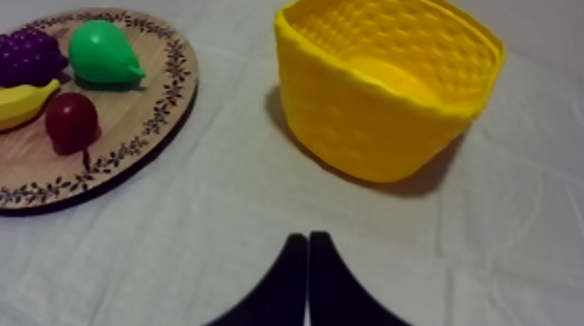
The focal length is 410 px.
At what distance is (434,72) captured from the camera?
0.431m

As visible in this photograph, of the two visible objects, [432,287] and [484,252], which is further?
[484,252]

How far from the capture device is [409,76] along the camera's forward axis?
45.0 centimetres

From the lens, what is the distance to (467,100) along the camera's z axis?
0.367 metres

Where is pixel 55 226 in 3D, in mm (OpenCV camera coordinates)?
(-178, 48, 264)

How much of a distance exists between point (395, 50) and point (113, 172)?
33.0cm

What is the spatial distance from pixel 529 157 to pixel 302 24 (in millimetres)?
290

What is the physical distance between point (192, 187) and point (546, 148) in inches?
15.67

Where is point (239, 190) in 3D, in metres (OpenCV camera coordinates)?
(-0.041, 0.022, 0.316)

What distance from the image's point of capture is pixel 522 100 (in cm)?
47.5

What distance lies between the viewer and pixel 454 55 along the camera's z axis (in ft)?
1.330

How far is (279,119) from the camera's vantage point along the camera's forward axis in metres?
0.376

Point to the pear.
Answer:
(103, 54)

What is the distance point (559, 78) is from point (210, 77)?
0.536m

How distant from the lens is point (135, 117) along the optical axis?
1.107 feet

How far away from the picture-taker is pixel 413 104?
0.841ft

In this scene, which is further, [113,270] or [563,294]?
[563,294]

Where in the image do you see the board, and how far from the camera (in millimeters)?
[161,112], 339 millimeters

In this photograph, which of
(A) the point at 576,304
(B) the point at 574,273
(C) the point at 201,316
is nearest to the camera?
(C) the point at 201,316
